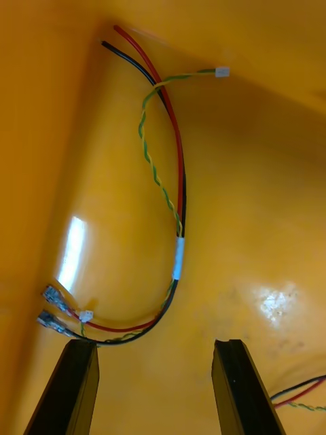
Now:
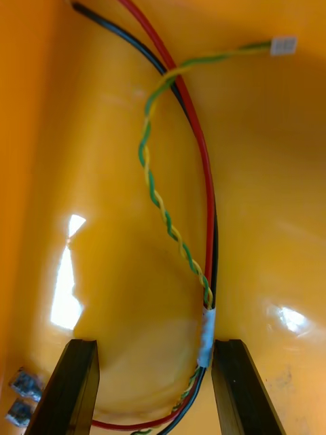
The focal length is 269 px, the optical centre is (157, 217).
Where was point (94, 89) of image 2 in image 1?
[111, 91]
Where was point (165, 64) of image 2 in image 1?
[155, 79]
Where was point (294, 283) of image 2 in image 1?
[235, 221]
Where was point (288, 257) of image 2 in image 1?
[231, 203]
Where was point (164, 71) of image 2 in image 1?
[154, 83]
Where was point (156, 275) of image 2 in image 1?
[146, 214]
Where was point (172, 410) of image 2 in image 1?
[154, 317]
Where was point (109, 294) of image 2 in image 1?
[114, 227]
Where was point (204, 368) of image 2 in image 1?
[177, 280]
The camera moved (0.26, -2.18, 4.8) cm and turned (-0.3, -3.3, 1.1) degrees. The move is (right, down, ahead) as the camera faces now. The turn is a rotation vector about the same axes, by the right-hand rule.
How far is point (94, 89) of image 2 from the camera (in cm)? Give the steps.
In image 1: (111, 91)
Lens distortion: small
Without the rotation = (111, 91) rotated by (0.3, 3.3, -1.1) degrees = (124, 91)
Disparity in x = 124 − 94 = 30 px
Pixels from centre = 124 − 157 = -33 px
Depth = (focal length × move right − pixels from centre × move ahead) / disparity = (269 × 0.26 − (-33) × 4.8) / 30 = (69.94 − (-158.4)) / 30 = 228.34 / 30 = 7.6 cm
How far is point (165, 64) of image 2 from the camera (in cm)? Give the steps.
In image 1: (155, 79)
Lens distortion: small
Without the rotation = (155, 79) rotated by (0.3, 3.3, -1.1) degrees = (168, 77)
Disparity in y = 77 − 64 = 13 px
Pixels from centre = 77 − 217 = -140 px
Depth = (focal length × move down − pixels from centre × move ahead) / disparity = (269 × (-2.18) − (-140) × 4.8) / 13 = (-586.42 − (-672)) / 13 = 85.58 / 13 = 6.6 cm
